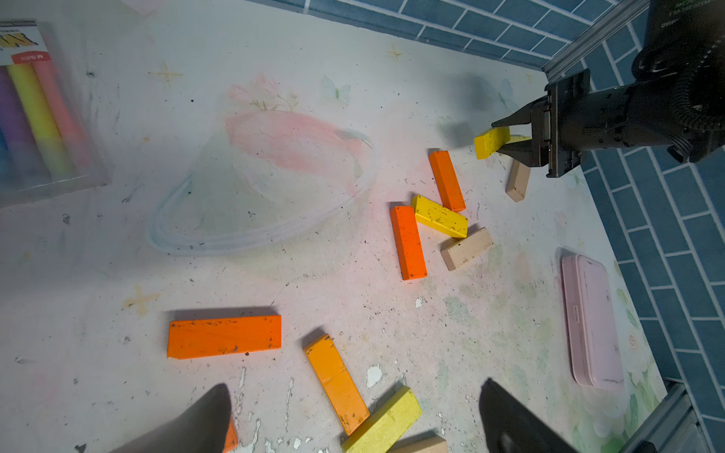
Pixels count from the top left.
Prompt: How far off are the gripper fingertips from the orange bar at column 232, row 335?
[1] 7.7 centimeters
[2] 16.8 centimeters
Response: 2

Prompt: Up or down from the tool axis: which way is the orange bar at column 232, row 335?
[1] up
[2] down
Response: 2

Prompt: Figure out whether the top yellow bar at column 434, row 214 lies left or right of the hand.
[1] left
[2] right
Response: 2

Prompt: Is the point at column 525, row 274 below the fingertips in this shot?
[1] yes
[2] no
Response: 2

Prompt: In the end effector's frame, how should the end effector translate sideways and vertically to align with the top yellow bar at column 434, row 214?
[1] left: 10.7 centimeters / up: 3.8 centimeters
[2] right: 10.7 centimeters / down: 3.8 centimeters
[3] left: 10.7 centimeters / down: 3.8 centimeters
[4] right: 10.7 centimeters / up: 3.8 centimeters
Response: 2

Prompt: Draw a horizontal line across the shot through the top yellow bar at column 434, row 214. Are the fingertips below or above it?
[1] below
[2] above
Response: 1

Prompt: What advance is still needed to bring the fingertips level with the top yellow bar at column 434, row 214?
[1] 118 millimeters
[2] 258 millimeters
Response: 2

